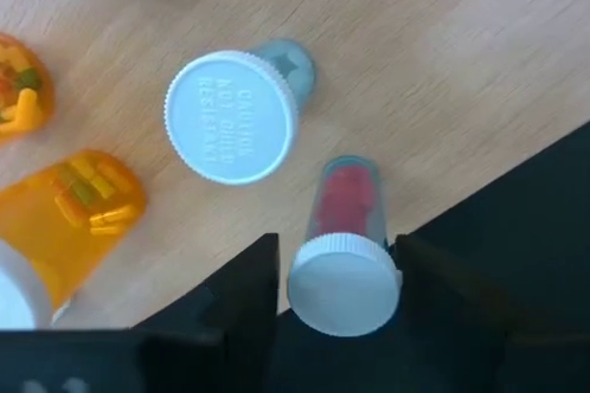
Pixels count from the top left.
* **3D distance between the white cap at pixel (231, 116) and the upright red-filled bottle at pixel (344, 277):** 0.043 m.
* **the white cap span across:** 0.025 m.
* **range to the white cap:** 0.074 m.
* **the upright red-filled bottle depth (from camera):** 0.087 m.
